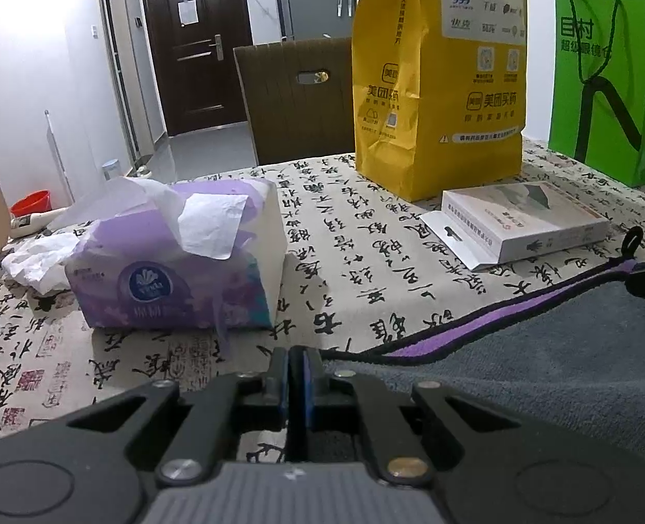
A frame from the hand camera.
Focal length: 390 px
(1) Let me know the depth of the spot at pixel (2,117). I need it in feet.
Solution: 6.0
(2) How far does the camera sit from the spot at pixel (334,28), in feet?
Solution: 8.1
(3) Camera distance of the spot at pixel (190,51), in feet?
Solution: 12.2
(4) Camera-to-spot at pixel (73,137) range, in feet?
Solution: 6.8
